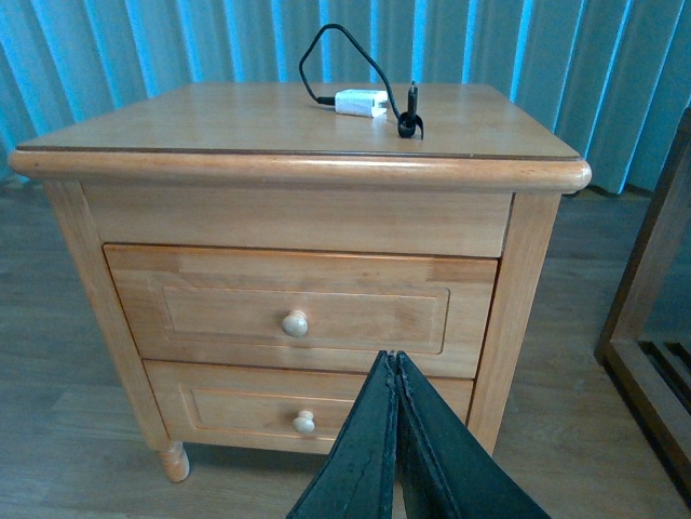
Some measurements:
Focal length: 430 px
Which one is less deep in the scene, the spot at pixel (176, 160) or the spot at pixel (567, 68)?
spot at pixel (176, 160)
Which one is less deep in the scene, the spot at pixel (352, 205) or the spot at pixel (436, 24)?
spot at pixel (352, 205)
Which one is less deep in the scene, the spot at pixel (523, 211) or the spot at pixel (120, 293)?
spot at pixel (523, 211)
How much distance lies between the spot at pixel (523, 211) and the spot at pixel (120, 293), point to point? Measure in inches. Just the number.
15.3
what is distance between the spot at pixel (153, 207) and the spot at pixel (567, 68)
Measure in inches. Just the number.
53.0
Please give distance of the spot at pixel (176, 160) from the spot at pixel (436, 24). Measure in inches. Just the number.
45.4
